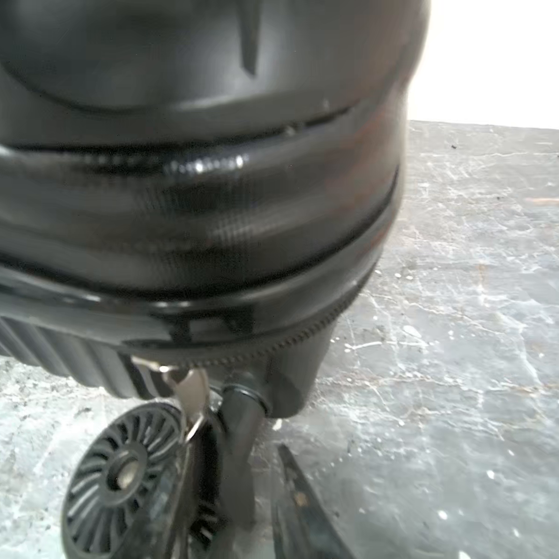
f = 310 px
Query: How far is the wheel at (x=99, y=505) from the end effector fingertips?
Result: Around 0.046m, I'd say.
